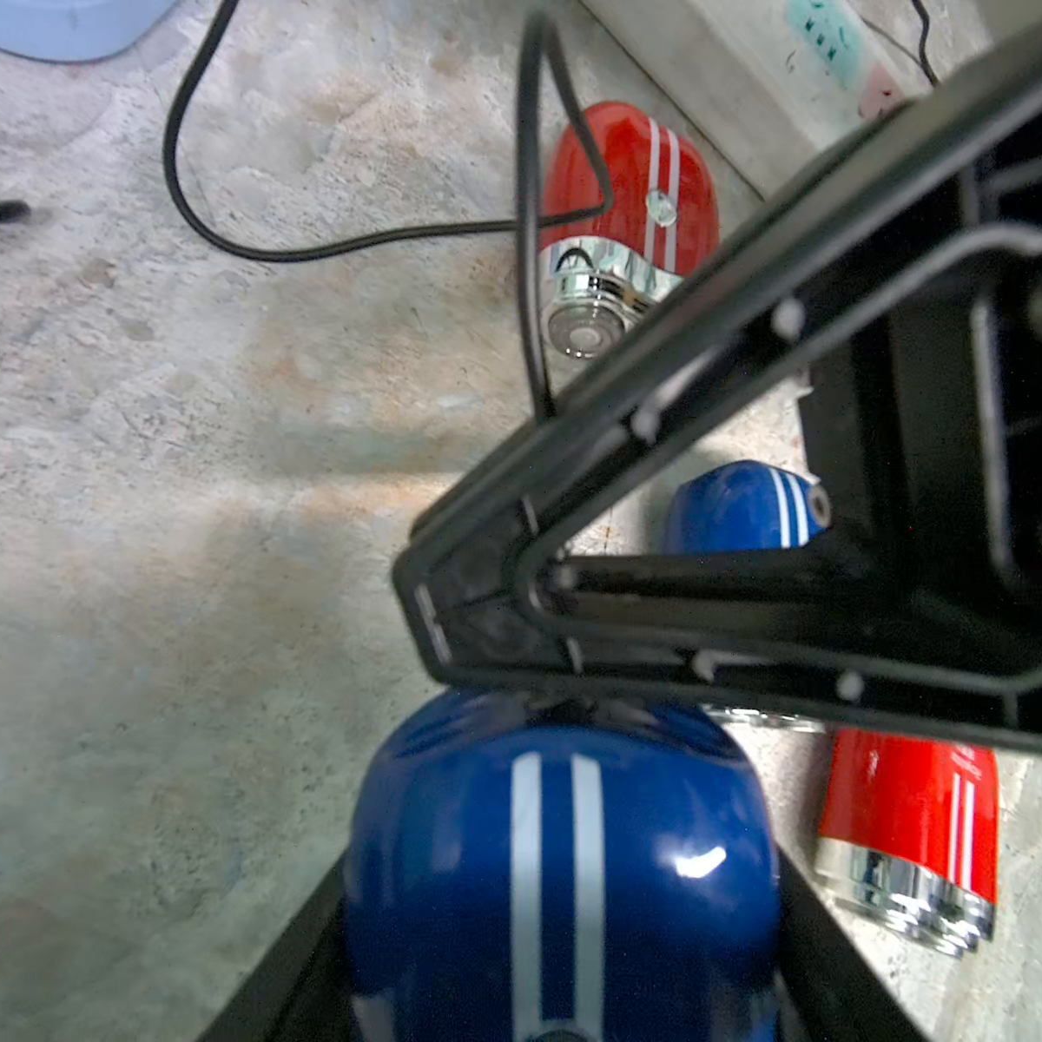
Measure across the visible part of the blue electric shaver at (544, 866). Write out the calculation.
Real size ≈ 5.0 cm
Endpoints: (343, 866), (779, 866)
Apparent size = 779 − 343 = 436 px
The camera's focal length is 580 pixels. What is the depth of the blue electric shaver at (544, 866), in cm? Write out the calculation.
Depth = focal length × real size ÷ apparent size = 580 × 5.0 ÷ 436 = 6.7 cm
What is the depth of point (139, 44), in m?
0.14
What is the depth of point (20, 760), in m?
0.10
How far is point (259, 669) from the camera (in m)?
0.12
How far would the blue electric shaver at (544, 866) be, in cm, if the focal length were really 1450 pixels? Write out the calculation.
Depth = focal length × real size ÷ apparent size = 1450 × 5.0 ÷ 436 = 16.6 cm
